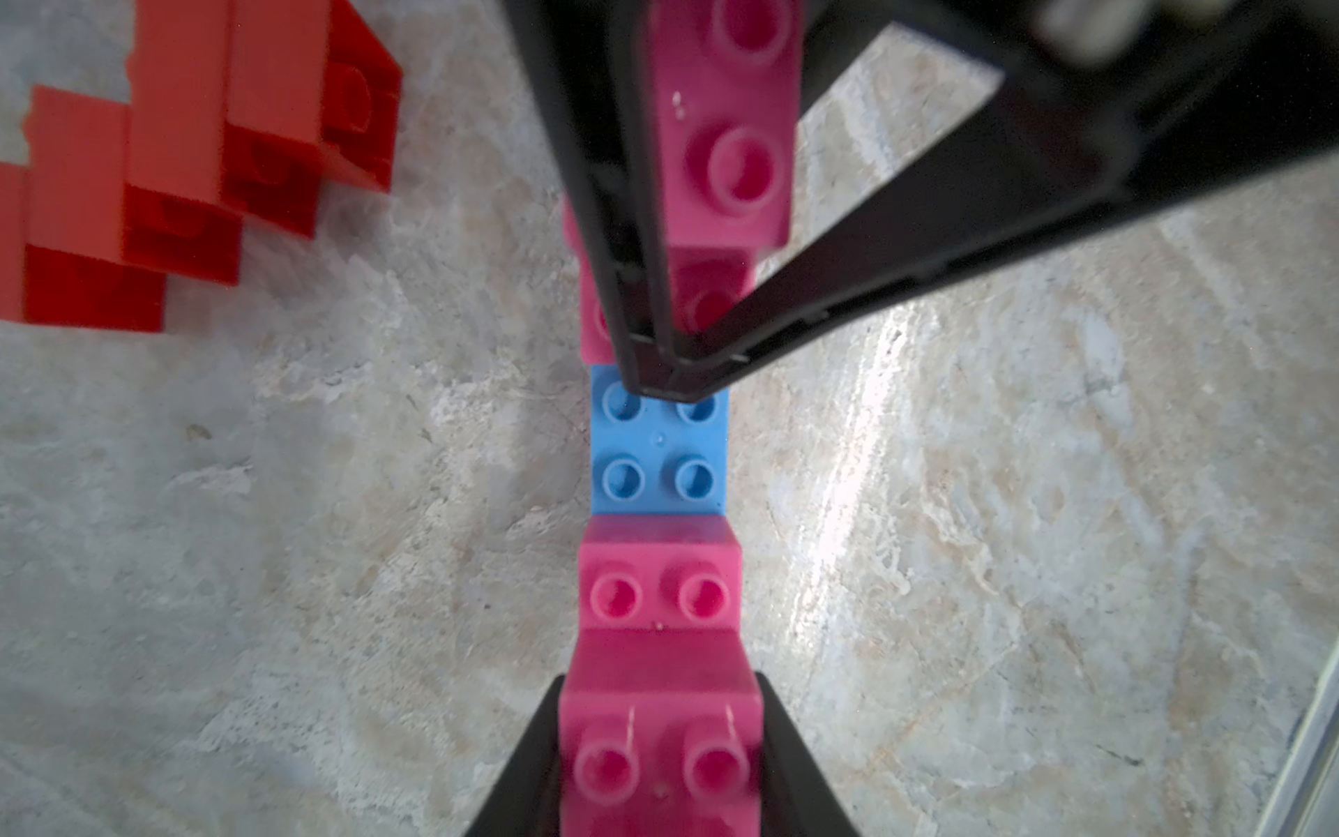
What does the pink square brick @ (x=662, y=570) measure lengthwise, in centimeters?
=> 3.1 centimeters.
